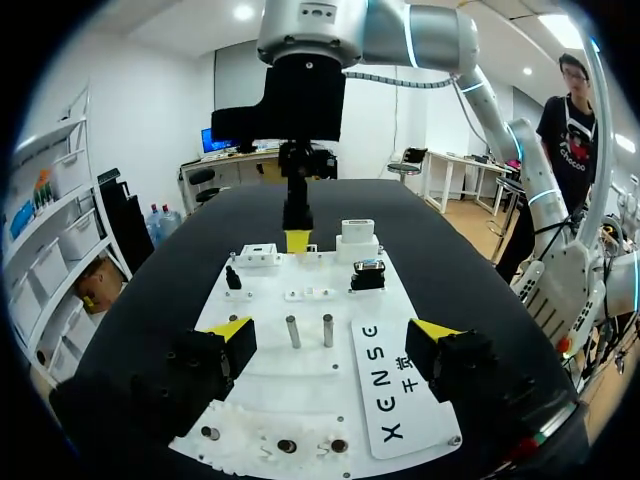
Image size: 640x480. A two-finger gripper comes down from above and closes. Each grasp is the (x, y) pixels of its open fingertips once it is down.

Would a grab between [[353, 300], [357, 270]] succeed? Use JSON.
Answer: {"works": true}

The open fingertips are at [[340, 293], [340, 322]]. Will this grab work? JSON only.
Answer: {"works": false, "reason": "misses"}

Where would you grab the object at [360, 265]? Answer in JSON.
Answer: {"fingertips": [[339, 285], [393, 282]]}

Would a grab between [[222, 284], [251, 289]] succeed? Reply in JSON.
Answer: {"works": true}

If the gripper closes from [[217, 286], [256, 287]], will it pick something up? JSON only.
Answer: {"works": true}

